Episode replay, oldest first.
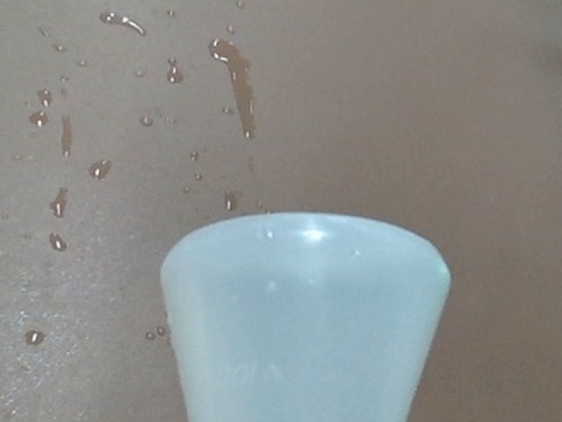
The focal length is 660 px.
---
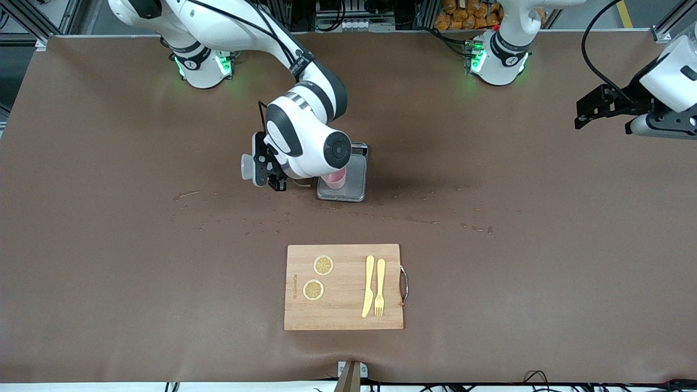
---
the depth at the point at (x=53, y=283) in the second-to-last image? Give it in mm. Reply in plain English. Roughly 359 mm.
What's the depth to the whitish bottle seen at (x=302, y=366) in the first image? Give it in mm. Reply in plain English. Depth: 135 mm.
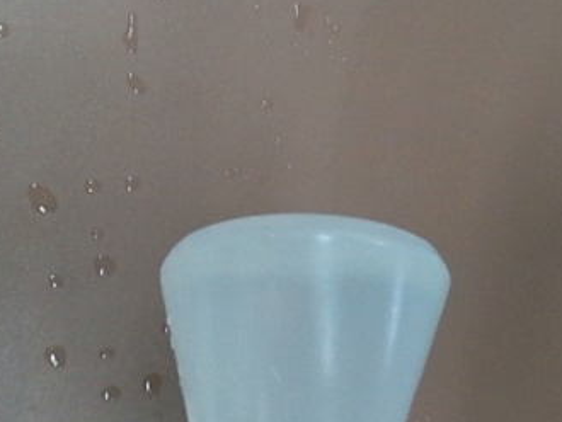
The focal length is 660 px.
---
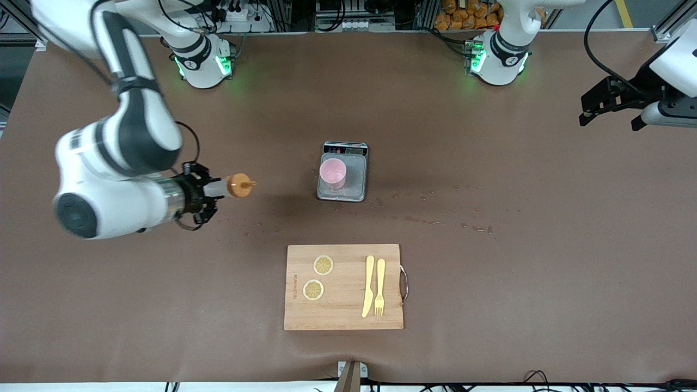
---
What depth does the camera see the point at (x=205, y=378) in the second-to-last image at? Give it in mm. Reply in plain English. Roughly 139 mm.
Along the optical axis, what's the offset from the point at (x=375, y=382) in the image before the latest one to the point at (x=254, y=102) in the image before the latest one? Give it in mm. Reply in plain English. The point at (x=254, y=102) in the image before the latest one sits 270 mm further back.
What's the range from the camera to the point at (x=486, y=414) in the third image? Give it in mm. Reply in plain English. The camera is 550 mm from the point at (x=486, y=414) in the third image.
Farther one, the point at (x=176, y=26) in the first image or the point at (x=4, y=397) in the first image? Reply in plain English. That would be the point at (x=176, y=26) in the first image.
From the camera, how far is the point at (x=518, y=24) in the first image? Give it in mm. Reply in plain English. The point at (x=518, y=24) in the first image sits about 586 mm away.
